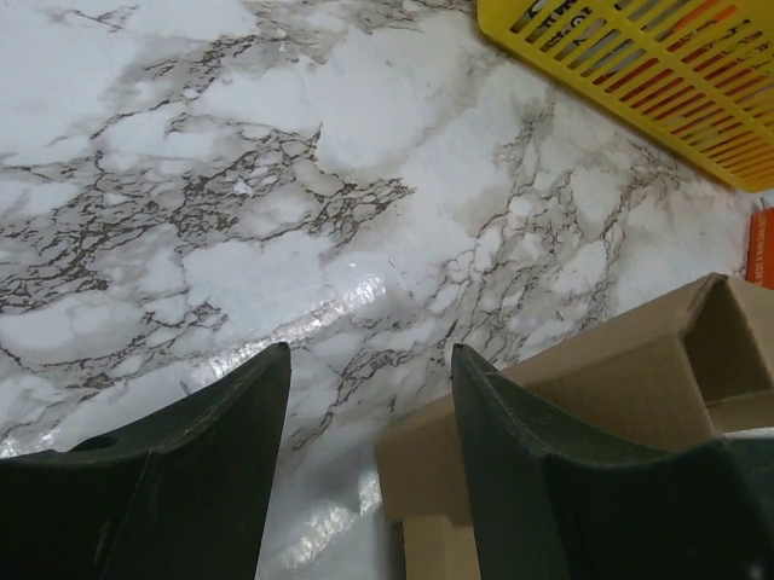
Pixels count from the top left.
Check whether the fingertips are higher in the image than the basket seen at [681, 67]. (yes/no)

no

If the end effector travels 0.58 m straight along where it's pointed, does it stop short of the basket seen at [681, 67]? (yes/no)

no

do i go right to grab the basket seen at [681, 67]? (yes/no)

yes

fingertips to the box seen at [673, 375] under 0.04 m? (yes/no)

no

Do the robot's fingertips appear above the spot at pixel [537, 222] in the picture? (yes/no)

no

